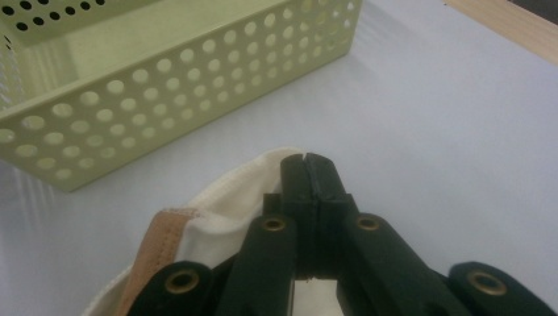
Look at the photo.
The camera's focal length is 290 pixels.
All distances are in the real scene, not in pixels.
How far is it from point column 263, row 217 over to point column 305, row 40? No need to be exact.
0.19 metres.

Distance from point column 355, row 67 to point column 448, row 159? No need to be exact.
0.11 metres.

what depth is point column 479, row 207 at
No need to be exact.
0.19 metres.

